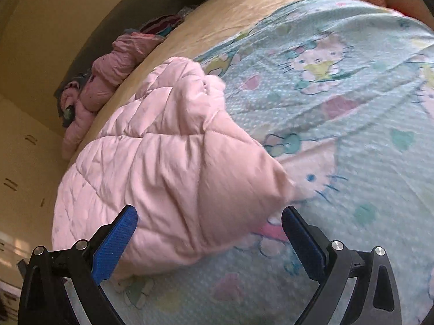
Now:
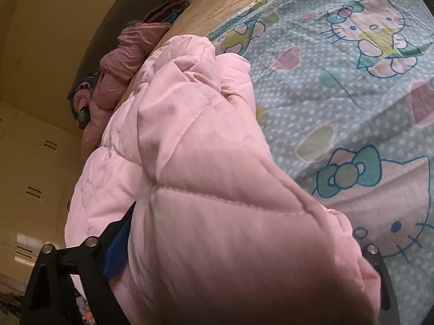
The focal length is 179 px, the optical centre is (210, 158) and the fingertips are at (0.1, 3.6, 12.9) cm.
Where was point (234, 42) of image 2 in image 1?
[216, 67]
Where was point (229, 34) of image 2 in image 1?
[214, 60]
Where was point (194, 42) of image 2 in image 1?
[192, 66]
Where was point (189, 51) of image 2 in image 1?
[192, 72]
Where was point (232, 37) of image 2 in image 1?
[216, 62]
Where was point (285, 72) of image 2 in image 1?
[248, 92]
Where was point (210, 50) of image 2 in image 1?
[203, 73]
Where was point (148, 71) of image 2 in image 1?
[153, 82]
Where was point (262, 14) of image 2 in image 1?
[240, 47]
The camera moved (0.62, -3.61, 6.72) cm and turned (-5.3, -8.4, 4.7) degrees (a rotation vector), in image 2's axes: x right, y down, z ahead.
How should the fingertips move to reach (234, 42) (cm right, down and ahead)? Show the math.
Match in image 1: (216, 67)
Lens distortion: too large to triangulate
Depth by eye ≈ 19.6 cm
Right of the camera ≈ 3.1 cm
Down from the camera ≈ -15.1 cm
From the fingertips = (right, down, depth) - fingertips = (3.1, -15.1, 19.6) - (0.1, 3.6, 12.9) = (3.0, -18.7, 6.7) cm
Would closing now pinch that exact spot? no
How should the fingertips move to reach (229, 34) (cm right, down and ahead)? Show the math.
Match in image 1: (214, 60)
Lens distortion: too large to triangulate
Depth by eye ≈ 20.4 cm
Right of the camera ≈ 2.6 cm
Down from the camera ≈ -17.4 cm
From the fingertips = (right, down, depth) - fingertips = (2.6, -17.4, 20.4) - (0.1, 3.6, 12.9) = (2.5, -21.0, 7.5) cm
Would closing now pinch that exact spot? no
